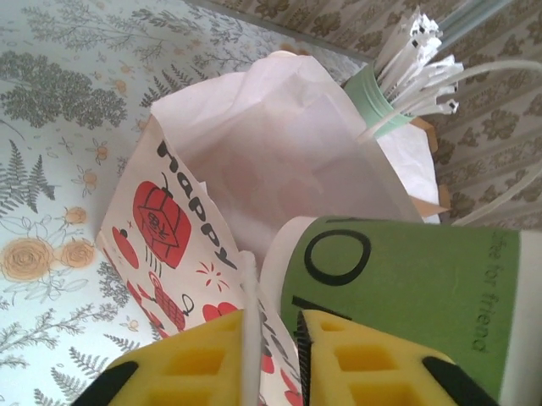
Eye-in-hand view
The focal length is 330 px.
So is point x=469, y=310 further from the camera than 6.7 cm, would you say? Yes
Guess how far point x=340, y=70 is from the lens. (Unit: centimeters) 70.6 cm
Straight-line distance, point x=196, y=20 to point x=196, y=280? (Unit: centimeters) 47.9 cm
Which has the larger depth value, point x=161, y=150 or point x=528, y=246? Point x=161, y=150
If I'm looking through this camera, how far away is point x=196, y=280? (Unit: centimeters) 17.9 cm
